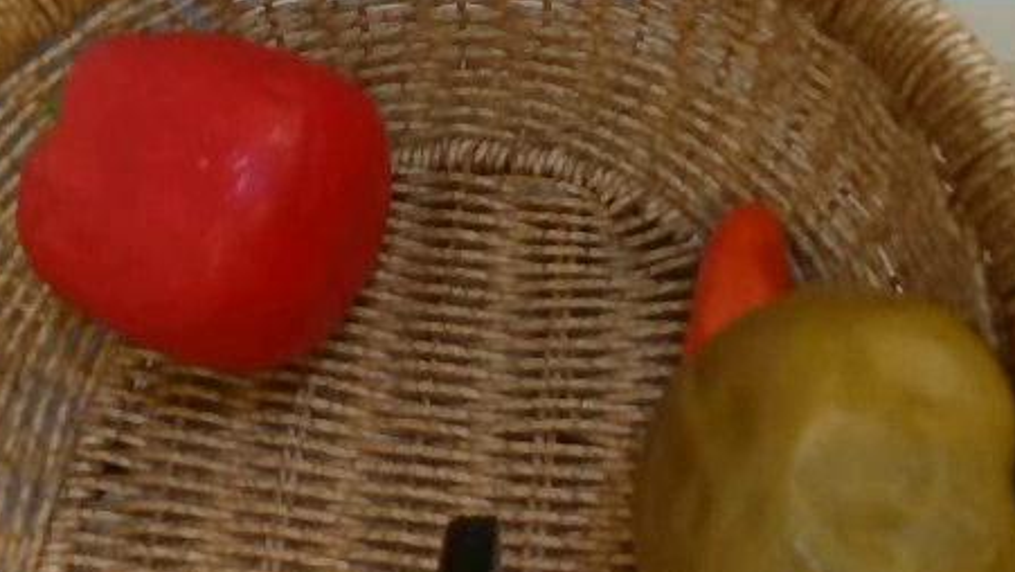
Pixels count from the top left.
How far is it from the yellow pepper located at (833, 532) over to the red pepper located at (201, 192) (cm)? ~14.2 cm.
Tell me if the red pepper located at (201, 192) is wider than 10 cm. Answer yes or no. No.
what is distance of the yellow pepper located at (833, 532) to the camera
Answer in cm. ~21.5 cm.
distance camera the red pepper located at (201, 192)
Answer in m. ~0.274 m.
